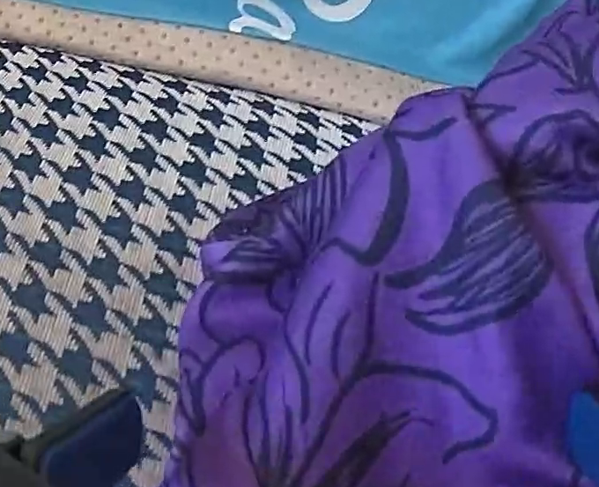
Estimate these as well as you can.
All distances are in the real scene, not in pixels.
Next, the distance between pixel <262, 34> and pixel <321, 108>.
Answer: 5.5 centimeters or so.
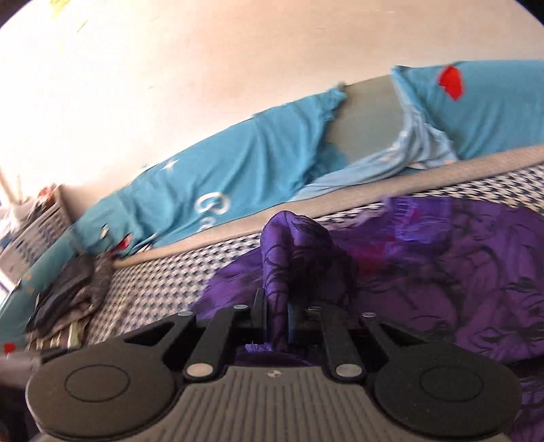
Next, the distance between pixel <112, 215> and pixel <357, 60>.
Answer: 67.2 centimeters or so.
